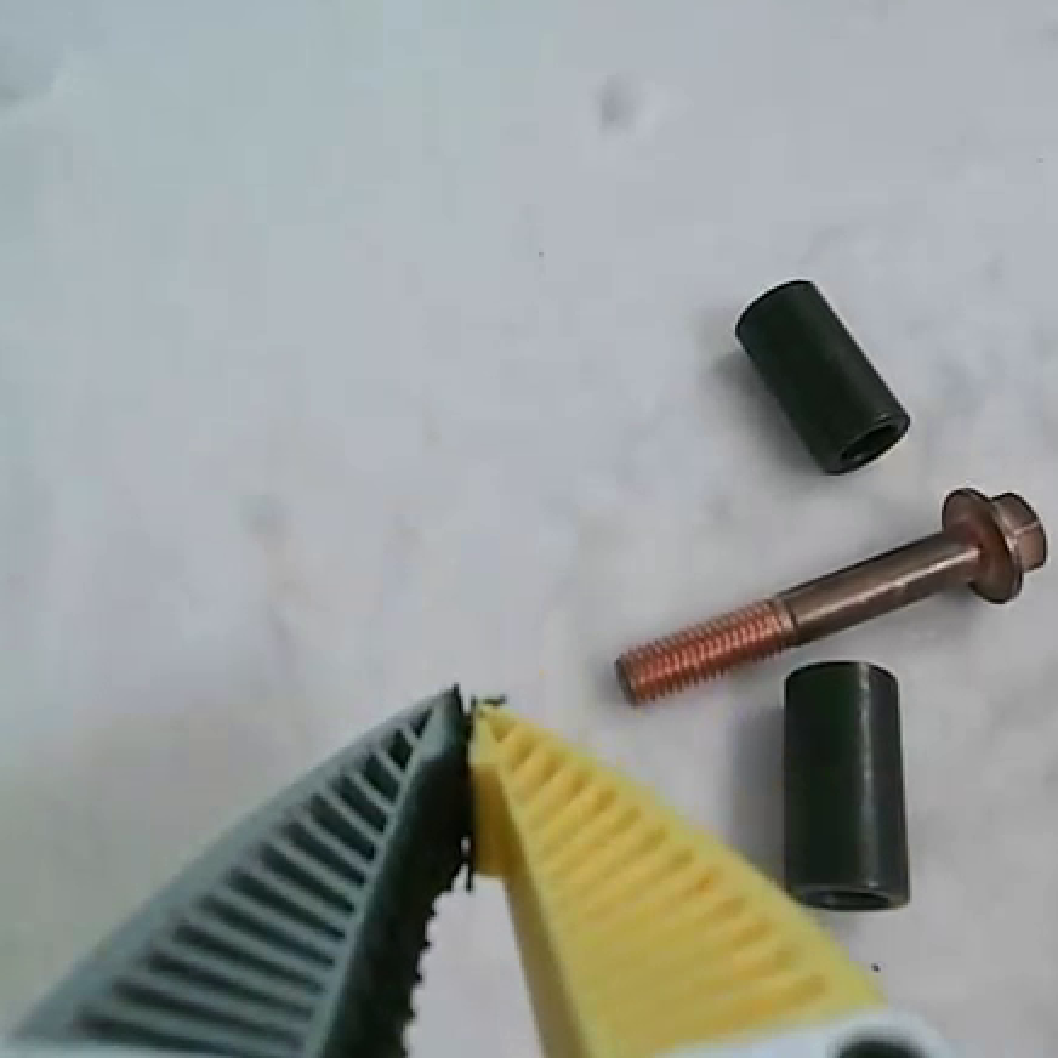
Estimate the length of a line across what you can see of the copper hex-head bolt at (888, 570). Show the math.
True size ~ 6.1 cm
Endpoints: (685, 628), (1042, 528)
Size in pixels = sqrt((1042 - 685)**2 + (628 - 528)**2) = 371 px
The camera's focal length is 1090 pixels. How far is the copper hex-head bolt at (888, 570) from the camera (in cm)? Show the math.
Distance from the camera = focal length * true size / size in pixels = 1090 * 6.1 / 371 = 17.9 cm
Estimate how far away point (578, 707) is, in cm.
18.1
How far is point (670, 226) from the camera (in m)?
0.23
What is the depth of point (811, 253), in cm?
23.0
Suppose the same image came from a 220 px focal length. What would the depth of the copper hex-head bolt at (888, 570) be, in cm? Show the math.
Distance from the camera = focal length * true size / size in pixels = 220 * 6.1 / 371 = 3.6 cm
